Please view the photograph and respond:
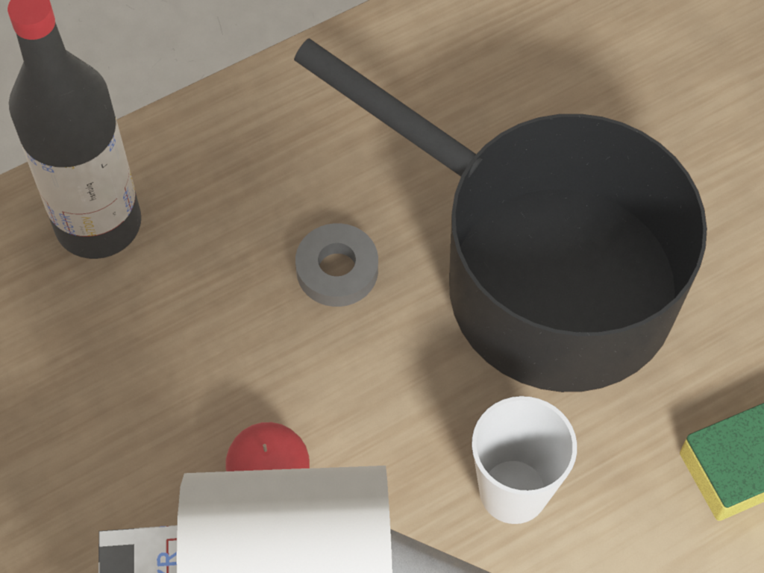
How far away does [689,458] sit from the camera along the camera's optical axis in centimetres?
123.5

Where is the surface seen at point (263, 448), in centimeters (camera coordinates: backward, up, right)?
(-118.5, -12.3, -9.0)

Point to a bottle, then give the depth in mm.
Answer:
[71,139], 1167 mm

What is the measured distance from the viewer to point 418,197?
1.362 meters

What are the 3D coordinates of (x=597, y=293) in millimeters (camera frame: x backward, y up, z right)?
(-1315, -6, 182)

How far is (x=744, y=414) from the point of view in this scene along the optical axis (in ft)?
4.035

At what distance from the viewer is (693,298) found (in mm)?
1319

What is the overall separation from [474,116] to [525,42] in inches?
3.72

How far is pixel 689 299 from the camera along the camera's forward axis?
1318 millimetres

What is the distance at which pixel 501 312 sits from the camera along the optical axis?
1191 mm

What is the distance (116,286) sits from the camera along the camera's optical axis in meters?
1.321

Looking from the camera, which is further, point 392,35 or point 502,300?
point 392,35

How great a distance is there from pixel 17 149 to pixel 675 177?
1.184 metres

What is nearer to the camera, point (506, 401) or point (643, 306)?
point (506, 401)

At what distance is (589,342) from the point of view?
1185 millimetres

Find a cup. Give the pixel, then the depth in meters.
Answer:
(521, 456), 1.239 meters

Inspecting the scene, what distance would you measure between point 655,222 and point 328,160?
0.953 ft

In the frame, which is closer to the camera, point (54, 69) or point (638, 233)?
point (54, 69)

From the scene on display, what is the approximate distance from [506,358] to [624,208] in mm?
194
